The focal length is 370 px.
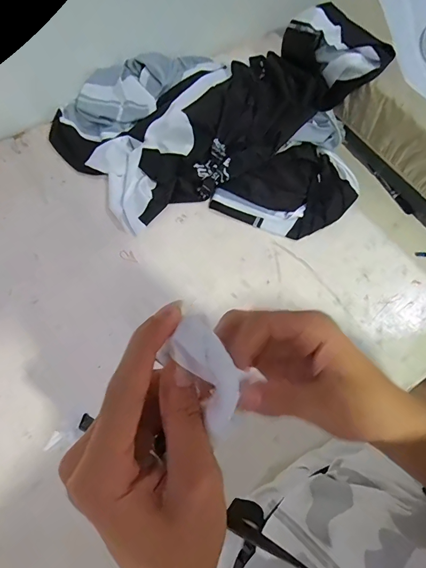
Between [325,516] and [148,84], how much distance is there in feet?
2.669

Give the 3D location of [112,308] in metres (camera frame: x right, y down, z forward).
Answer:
(-0.161, 0.039, 0.598)

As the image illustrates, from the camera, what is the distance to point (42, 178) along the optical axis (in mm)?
733

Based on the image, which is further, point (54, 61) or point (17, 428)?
point (54, 61)

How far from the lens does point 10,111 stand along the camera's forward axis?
101.6 centimetres

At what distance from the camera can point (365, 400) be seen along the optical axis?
21.4 cm

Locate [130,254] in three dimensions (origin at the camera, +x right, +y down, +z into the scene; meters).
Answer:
(-0.142, -0.051, 0.643)

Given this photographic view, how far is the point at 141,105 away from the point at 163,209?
26.2 cm

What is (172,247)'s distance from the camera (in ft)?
2.098

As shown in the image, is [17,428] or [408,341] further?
[408,341]

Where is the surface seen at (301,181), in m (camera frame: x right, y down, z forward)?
(0.164, -0.189, 0.689)

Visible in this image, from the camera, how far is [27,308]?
23.88 inches

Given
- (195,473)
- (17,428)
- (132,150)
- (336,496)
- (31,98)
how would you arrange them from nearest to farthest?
(195,473)
(336,496)
(17,428)
(132,150)
(31,98)

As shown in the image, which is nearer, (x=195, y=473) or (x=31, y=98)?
(x=195, y=473)

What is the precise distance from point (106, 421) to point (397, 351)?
0.522 metres

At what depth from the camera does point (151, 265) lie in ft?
2.053

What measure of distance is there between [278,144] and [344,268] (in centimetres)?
26.3

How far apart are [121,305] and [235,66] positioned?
55.3cm

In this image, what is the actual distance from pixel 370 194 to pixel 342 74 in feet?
0.723

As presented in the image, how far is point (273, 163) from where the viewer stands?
695mm

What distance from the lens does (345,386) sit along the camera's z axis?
0.212m

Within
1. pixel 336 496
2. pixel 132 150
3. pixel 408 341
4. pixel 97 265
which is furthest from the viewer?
pixel 132 150

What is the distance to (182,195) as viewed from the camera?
688mm
